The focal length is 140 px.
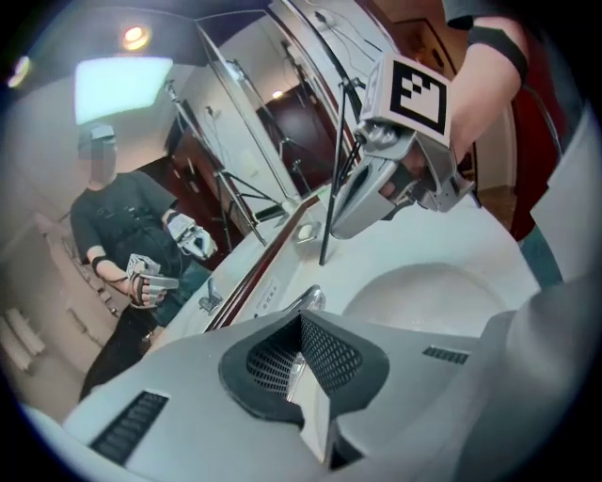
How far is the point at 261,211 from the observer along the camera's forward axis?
1030 mm

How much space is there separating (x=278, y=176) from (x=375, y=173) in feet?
2.63

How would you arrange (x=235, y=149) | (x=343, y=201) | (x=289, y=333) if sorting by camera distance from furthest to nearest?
(x=235, y=149), (x=343, y=201), (x=289, y=333)

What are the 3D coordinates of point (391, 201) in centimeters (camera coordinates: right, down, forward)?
(8.8, -3.5, 11.9)

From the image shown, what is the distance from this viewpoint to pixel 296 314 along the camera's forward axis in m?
0.10

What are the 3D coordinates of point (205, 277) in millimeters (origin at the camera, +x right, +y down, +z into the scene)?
(-533, 219, 709)

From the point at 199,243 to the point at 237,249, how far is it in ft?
1.41

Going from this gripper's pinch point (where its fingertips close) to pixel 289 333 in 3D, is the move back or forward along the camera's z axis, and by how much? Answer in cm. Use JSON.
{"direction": "back", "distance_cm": 2.2}

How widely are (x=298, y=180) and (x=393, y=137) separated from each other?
0.78 m

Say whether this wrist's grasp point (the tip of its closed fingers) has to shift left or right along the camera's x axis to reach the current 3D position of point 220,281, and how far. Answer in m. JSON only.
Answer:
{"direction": "left", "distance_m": 0.393}

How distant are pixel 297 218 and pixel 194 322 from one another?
58.6cm

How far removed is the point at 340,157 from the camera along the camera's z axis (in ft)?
1.03

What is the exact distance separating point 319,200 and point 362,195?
44.5 centimetres

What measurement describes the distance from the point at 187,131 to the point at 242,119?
0.88 meters

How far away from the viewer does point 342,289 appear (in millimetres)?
312

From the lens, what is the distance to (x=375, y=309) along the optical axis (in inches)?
9.35

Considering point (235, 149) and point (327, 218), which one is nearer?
point (327, 218)

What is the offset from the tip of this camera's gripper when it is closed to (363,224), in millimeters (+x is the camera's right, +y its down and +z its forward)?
(59, -69, 31)

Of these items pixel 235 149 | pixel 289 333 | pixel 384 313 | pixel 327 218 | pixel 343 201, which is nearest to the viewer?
pixel 289 333

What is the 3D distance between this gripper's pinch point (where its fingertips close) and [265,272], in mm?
236

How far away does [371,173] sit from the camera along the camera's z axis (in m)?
0.12

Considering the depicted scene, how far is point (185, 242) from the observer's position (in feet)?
1.34

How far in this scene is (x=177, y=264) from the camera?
59.1 cm

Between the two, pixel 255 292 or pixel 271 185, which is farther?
pixel 271 185

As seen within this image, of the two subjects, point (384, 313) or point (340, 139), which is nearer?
point (384, 313)

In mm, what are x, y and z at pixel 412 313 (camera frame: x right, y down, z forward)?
(200, 133, 193)

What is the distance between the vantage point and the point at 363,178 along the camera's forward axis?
6.45 inches
